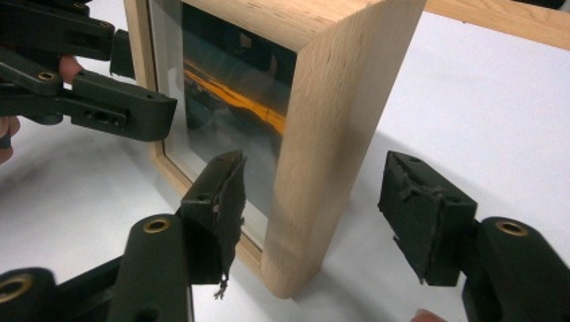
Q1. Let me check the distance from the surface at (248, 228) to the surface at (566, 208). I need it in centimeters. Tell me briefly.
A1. About 15.9 cm, straight-line.

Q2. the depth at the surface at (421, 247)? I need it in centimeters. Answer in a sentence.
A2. The camera is 7.5 cm from the surface at (421, 247).

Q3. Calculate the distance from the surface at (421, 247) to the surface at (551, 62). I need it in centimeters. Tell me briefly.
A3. Somewhere around 22.7 cm.

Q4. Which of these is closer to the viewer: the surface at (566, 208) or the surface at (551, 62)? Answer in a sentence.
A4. It looks like the surface at (566, 208) is nearer.

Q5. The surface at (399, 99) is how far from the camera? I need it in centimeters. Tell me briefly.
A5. About 20.5 cm.

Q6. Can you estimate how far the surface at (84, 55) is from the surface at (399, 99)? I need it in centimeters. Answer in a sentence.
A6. It comes to 19.8 cm.

